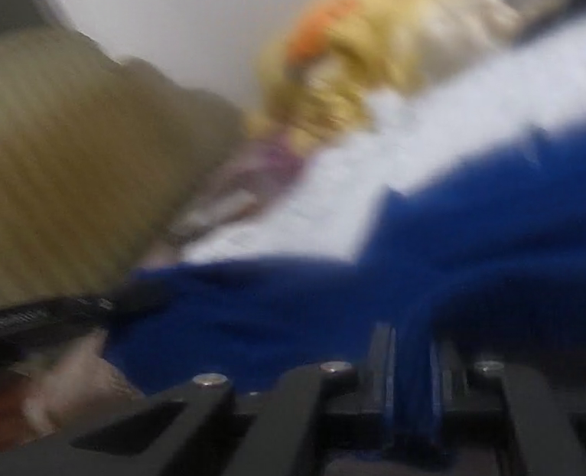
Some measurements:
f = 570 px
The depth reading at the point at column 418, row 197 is 0.61 m.
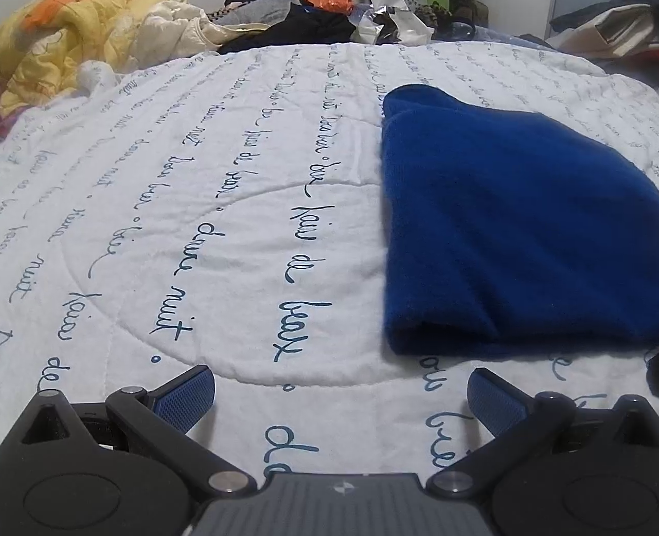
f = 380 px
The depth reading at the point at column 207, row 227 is 0.24 m.
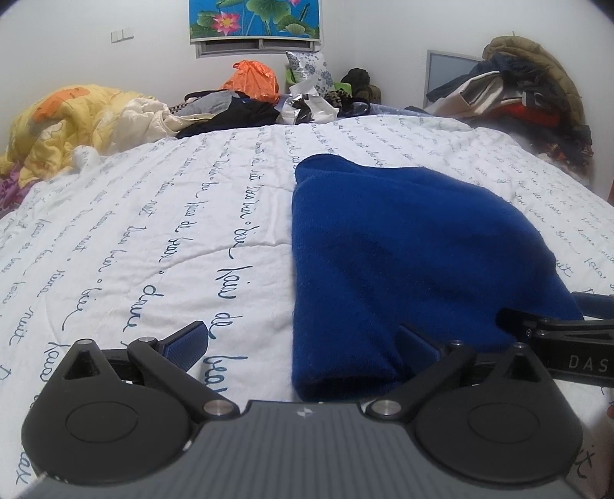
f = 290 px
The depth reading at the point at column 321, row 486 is 0.04 m.
